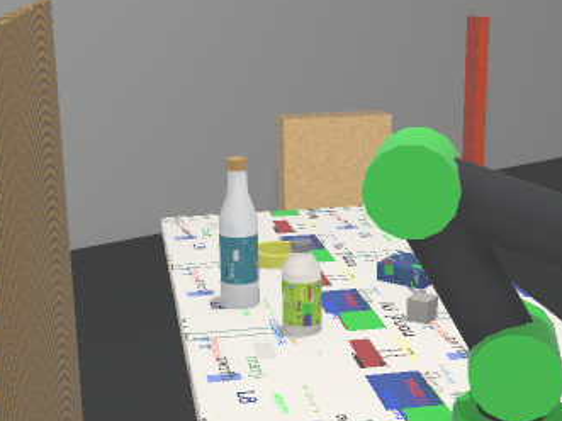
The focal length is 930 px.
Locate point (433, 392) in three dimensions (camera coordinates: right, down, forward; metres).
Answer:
(0.188, 0.225, 1.140)

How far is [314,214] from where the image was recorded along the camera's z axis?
77.35 inches

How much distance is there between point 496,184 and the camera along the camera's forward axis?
0.937 meters

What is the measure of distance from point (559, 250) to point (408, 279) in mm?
595

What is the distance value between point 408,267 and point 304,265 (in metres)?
0.276

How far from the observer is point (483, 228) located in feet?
3.081

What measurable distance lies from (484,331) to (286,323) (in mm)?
419

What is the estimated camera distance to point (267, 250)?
1.691 m

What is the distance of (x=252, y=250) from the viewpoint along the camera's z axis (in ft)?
4.643

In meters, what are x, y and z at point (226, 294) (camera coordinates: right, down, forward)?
(-0.084, 0.130, 1.432)

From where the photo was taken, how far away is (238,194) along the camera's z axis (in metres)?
1.399

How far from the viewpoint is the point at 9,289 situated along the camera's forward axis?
94.2cm

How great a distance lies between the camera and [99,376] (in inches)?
113.43
